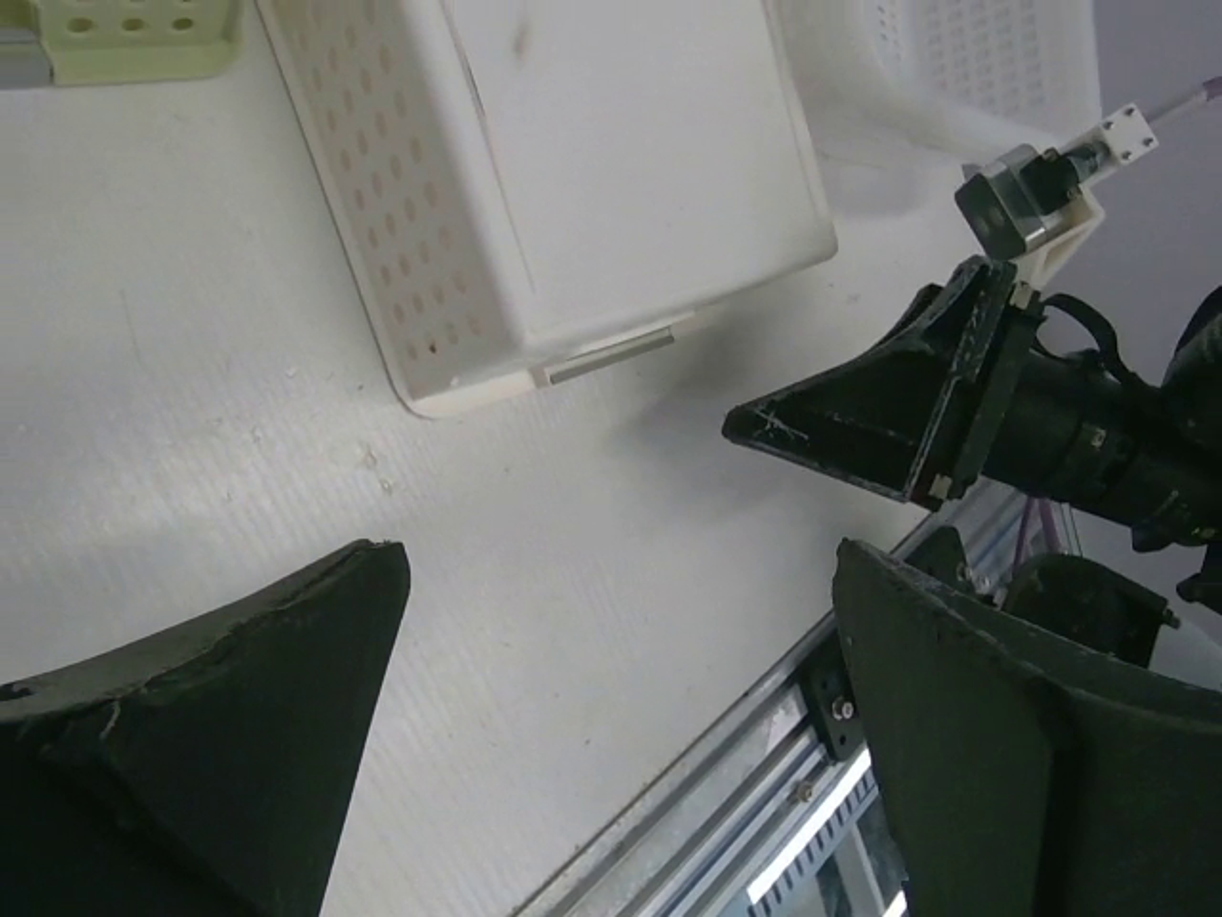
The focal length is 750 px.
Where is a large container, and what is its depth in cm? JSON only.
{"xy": [558, 176], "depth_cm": 25.1}
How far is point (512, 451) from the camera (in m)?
0.331
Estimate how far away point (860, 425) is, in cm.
30.8
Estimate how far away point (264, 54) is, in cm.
27.6
